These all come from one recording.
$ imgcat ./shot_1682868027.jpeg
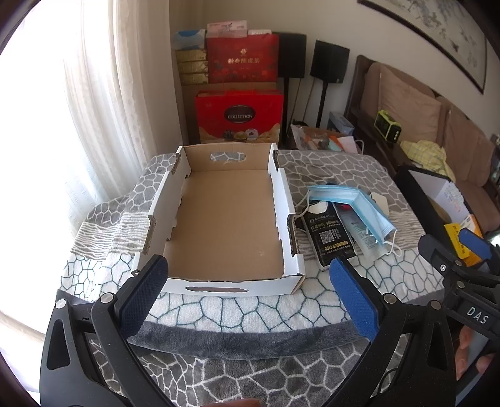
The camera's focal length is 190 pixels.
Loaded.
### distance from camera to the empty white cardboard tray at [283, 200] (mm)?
260

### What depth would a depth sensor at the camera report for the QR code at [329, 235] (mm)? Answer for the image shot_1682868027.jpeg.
244

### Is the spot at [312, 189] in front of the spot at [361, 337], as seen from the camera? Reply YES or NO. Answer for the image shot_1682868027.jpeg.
NO.

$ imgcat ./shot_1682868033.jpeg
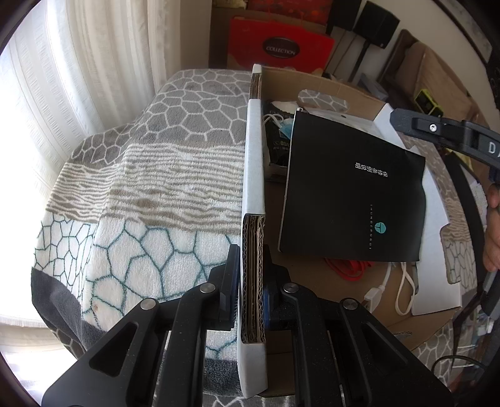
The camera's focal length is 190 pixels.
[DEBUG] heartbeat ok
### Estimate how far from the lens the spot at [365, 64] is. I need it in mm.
742

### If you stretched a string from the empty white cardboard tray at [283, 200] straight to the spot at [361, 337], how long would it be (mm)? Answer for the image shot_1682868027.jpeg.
219

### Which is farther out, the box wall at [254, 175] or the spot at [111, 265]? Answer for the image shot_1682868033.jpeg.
spot at [111, 265]

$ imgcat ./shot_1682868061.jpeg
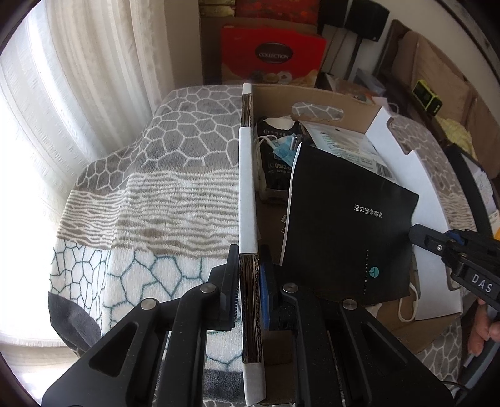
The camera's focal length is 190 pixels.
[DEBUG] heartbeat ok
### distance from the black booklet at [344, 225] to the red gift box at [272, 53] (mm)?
578

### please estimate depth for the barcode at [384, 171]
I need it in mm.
159

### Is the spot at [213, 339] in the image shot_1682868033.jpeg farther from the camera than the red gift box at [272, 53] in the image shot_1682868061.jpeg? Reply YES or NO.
NO.

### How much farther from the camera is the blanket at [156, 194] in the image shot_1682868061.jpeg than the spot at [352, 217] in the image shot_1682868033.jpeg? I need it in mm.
65

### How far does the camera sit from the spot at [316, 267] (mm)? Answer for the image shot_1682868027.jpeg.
243

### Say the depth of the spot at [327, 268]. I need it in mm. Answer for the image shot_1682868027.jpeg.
235

